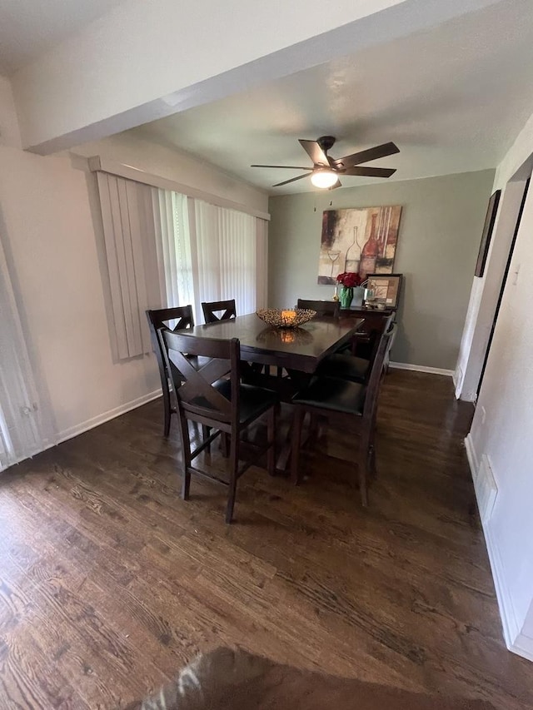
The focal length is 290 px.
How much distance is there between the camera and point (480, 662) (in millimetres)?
1002

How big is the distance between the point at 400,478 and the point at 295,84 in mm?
2536

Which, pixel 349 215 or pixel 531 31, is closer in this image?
pixel 531 31

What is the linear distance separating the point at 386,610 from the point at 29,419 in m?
2.43

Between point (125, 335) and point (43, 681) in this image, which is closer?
point (43, 681)

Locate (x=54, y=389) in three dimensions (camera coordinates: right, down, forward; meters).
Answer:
(-1.63, 0.27, 2.21)

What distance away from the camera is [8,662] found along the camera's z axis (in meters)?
1.01

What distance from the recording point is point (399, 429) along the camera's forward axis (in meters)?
2.44

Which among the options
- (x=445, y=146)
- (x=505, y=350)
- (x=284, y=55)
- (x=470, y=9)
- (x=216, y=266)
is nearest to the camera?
(x=470, y=9)

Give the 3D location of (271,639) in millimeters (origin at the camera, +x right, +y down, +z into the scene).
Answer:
(20, 1053, 1066)

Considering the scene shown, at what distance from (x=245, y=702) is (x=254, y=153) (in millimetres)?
3664

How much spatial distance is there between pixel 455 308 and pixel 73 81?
403cm

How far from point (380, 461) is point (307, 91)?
2483 mm

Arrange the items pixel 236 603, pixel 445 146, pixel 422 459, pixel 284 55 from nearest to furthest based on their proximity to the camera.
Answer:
pixel 284 55 → pixel 236 603 → pixel 422 459 → pixel 445 146

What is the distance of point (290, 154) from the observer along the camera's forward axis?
2881 mm

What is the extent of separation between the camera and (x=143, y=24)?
1.22m

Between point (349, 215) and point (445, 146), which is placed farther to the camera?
point (349, 215)

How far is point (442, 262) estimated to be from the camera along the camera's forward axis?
353 centimetres

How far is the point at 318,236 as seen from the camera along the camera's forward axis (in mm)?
4125

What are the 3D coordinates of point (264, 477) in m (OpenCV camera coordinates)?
(-0.01, 0.80, 1.88)

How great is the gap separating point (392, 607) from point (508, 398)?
3.81 ft

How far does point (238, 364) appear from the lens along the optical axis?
1284 mm

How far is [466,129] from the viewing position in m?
2.28
